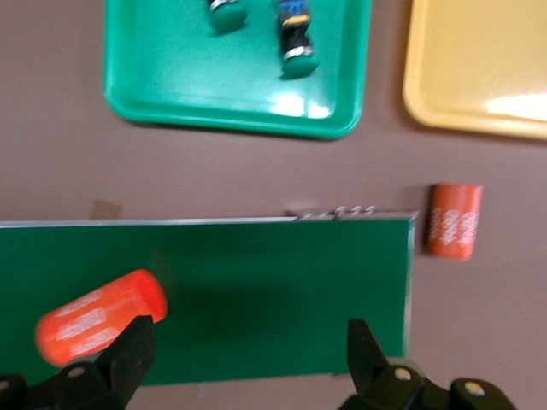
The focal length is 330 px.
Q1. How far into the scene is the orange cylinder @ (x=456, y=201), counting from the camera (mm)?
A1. 360mm

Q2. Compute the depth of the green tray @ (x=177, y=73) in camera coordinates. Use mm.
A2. 337mm

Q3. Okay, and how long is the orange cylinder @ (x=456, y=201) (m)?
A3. 0.083m

